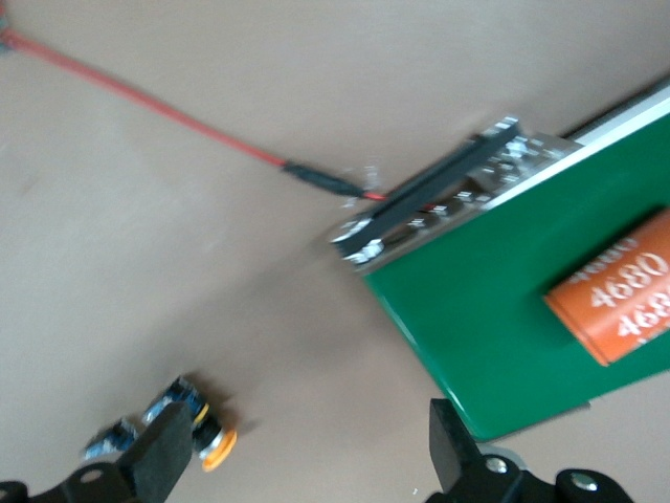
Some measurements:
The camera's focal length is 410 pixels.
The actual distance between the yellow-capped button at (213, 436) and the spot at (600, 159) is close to 351 mm.
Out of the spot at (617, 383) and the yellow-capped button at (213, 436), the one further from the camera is the yellow-capped button at (213, 436).
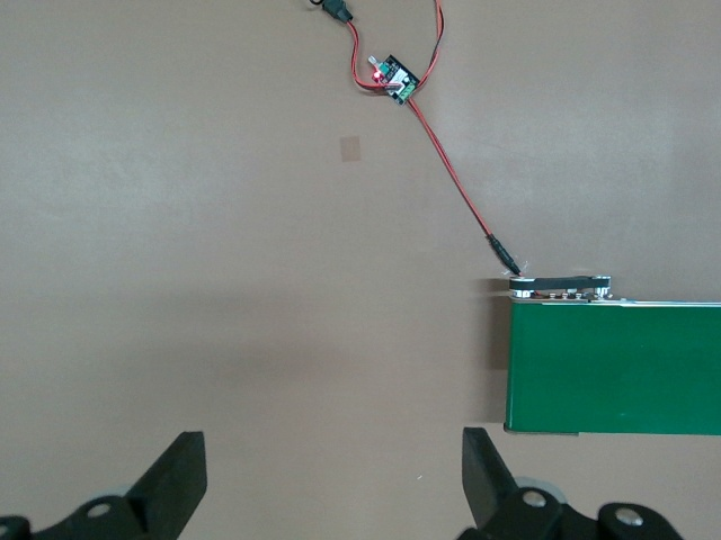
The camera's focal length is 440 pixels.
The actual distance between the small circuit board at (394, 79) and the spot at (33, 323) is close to 568 mm.
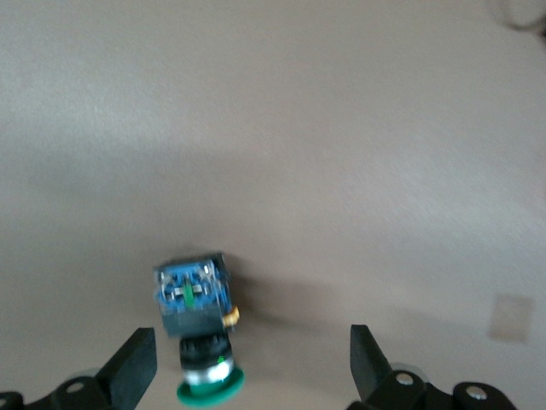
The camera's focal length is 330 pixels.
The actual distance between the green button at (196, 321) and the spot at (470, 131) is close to 189 mm.
